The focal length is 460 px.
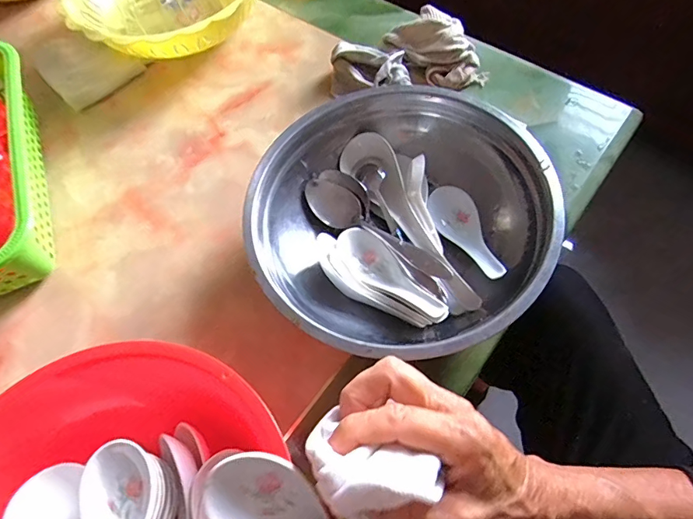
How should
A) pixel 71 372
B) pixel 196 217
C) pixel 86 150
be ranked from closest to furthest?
pixel 71 372 → pixel 196 217 → pixel 86 150

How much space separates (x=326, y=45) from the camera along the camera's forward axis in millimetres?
574

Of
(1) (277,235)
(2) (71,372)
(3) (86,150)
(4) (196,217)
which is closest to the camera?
(2) (71,372)

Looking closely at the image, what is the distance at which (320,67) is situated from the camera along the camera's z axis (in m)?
0.555

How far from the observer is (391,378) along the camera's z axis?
9.69 inches

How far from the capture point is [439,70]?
512mm

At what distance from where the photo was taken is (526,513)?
23.0 cm

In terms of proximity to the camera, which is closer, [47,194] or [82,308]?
[82,308]

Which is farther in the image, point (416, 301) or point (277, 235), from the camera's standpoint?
point (277, 235)

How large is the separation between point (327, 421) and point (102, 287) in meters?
0.310

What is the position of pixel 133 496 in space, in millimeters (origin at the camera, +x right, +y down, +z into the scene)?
(-145, 163, 328)

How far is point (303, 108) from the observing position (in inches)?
20.99

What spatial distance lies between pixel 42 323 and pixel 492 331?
40.9 cm

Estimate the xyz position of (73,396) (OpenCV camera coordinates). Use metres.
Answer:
(-0.193, 0.098, 0.343)

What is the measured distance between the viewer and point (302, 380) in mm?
398

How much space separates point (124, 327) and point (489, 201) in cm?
35.5

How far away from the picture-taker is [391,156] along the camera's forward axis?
0.444 metres

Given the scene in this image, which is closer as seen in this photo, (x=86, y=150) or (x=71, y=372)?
(x=71, y=372)

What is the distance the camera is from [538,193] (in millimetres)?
385

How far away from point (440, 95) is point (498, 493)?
1.125 ft

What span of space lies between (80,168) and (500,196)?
453 millimetres

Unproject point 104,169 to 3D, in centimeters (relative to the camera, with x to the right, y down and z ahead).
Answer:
(-26.5, -9.9, 52.9)

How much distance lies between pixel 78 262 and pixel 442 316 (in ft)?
1.199
